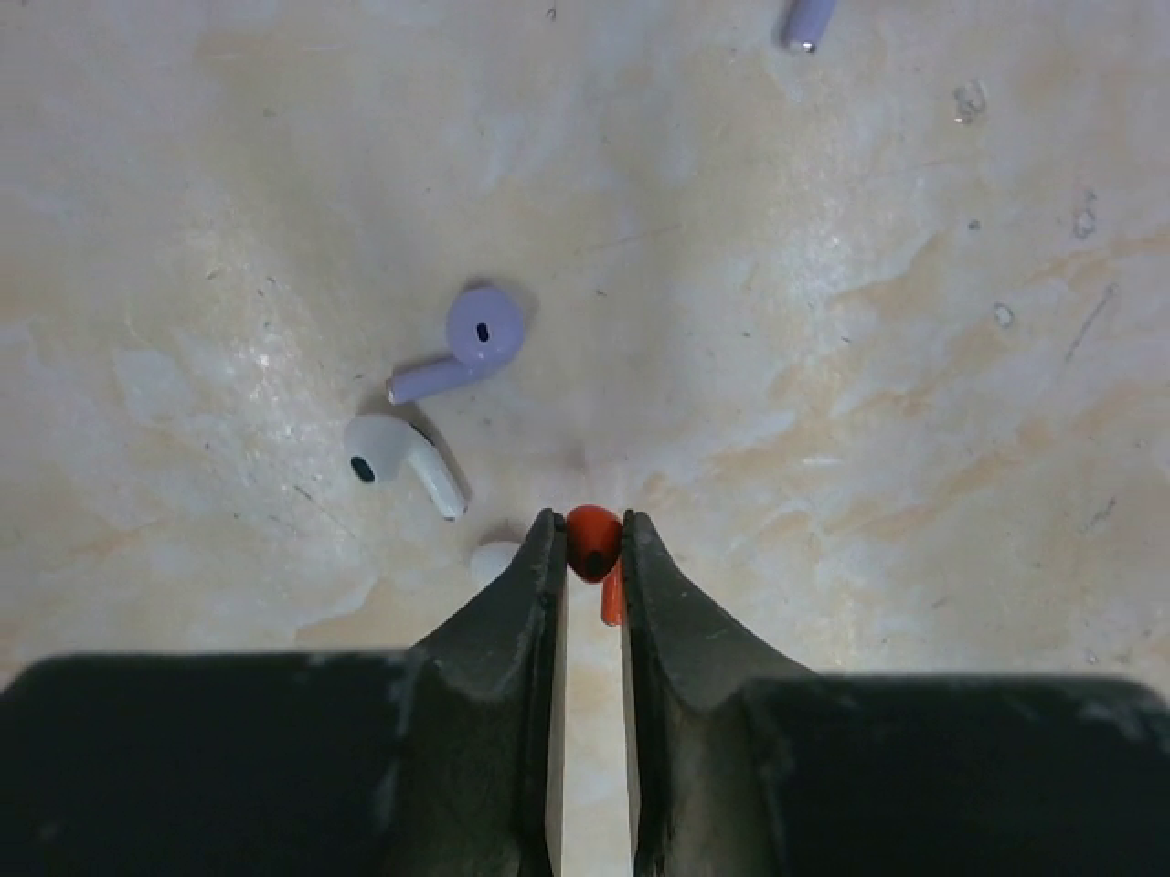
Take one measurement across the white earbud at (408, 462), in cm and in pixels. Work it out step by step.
Actual span ~ 2.6 cm
Edges: (345, 434), (456, 483)
Apparent span = sqrt((456 - 345)**2 + (483 - 434)**2) = 121 px
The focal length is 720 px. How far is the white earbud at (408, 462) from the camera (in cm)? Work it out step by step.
Distance = focal length * actual span / apparent span = 720 * 2.6 / 121 = 15.5 cm
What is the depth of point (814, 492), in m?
0.175
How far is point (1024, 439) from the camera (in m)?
0.174
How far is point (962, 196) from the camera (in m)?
0.147
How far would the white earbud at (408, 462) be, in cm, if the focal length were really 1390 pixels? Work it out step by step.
Distance = focal length * actual span / apparent span = 1390 * 2.6 / 121 = 29.9 cm
